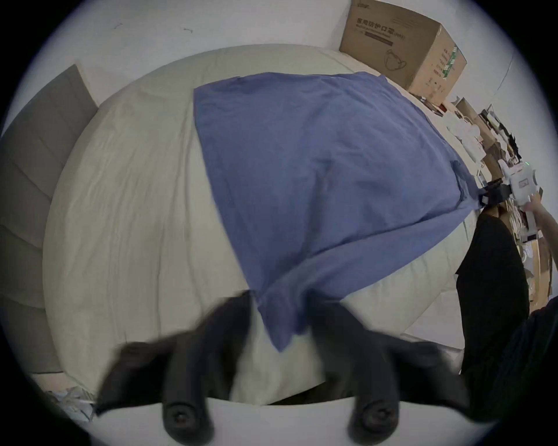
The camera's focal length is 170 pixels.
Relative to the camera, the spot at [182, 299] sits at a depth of 12.7 centimetres.
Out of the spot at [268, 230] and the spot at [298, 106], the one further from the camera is the spot at [298, 106].
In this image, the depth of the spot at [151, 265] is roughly 13.4 centimetres.
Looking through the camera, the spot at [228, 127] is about 20.6 centimetres away.
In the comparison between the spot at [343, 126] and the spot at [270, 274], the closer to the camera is the spot at [270, 274].
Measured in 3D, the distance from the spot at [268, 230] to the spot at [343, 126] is 21.0 centimetres.
